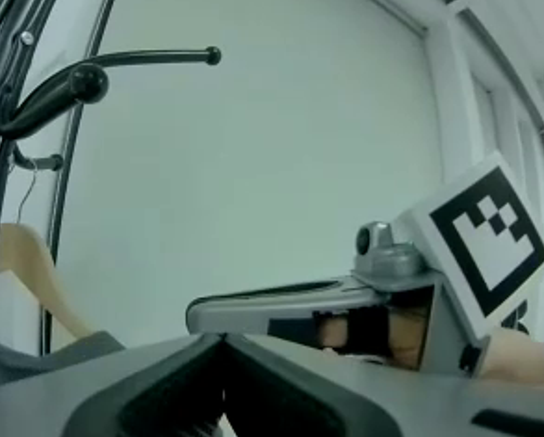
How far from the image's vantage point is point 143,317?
61.7 centimetres

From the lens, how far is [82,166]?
54.5 cm

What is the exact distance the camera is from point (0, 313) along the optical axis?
0.316 meters

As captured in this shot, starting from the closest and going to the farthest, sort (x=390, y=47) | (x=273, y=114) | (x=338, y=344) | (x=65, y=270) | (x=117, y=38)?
(x=338, y=344) → (x=65, y=270) → (x=117, y=38) → (x=273, y=114) → (x=390, y=47)

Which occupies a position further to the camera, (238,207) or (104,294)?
(238,207)

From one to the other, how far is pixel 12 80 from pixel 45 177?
0.383 m

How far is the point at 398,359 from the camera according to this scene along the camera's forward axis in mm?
135

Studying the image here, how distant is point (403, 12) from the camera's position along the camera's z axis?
131.7cm

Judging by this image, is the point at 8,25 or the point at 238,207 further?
the point at 238,207

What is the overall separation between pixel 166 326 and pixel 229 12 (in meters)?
0.955

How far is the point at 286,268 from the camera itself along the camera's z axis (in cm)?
83.6

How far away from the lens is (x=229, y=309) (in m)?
0.141

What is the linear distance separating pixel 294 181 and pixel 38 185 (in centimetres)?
67.6

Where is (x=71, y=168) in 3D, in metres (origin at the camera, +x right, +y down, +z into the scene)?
(-0.453, -0.113, 0.530)

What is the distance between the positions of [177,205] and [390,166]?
0.881 metres

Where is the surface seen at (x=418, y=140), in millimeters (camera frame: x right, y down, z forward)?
(707, -361, 1272)

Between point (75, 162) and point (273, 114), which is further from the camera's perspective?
point (273, 114)

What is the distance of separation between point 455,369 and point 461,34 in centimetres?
213.0

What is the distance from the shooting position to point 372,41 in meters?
1.147

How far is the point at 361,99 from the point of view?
1.059m

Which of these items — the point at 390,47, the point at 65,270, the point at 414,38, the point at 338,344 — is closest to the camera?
the point at 338,344

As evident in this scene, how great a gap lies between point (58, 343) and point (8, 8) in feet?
2.176

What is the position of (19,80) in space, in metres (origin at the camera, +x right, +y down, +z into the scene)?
(-0.196, -0.110, 0.152)
